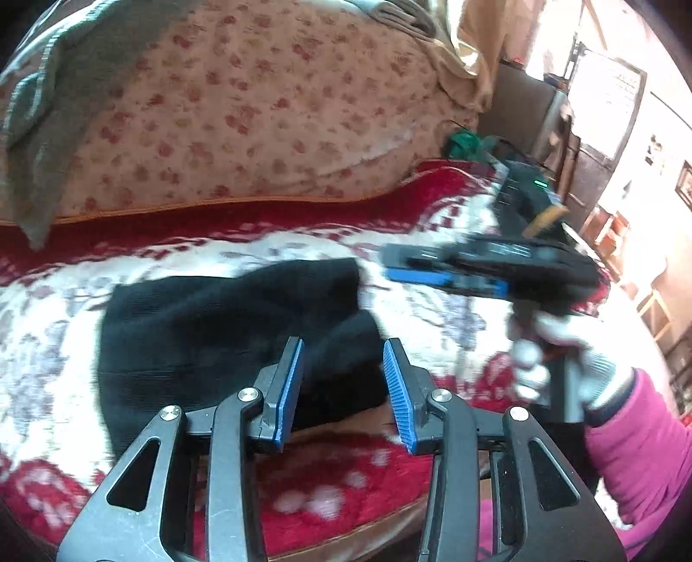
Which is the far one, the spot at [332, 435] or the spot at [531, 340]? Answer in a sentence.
Of the two, the spot at [332, 435] and the spot at [531, 340], the farther is the spot at [332, 435].

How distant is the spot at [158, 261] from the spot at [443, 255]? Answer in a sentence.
The 3D distance between the spot at [443, 255] and the spot at [158, 261] comes to 34.5 centimetres.

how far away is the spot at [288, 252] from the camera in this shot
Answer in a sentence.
Measured from the camera, the spot at [288, 252] is 35.7 centimetres away.

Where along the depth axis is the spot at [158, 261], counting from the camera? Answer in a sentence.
Looking through the camera, the spot at [158, 261] is about 29.9 centimetres away.

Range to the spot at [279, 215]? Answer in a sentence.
From the lens, the spot at [279, 215] is about 46.2 centimetres away.

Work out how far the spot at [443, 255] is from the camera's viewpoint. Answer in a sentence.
The camera is separated from the spot at [443, 255] by 18.1 centimetres.

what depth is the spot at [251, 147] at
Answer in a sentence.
The estimated depth of the spot at [251, 147] from the camera is 43.1 centimetres.

